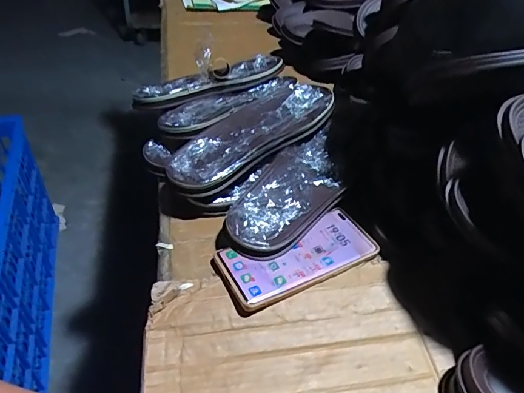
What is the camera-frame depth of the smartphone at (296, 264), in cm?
42.5
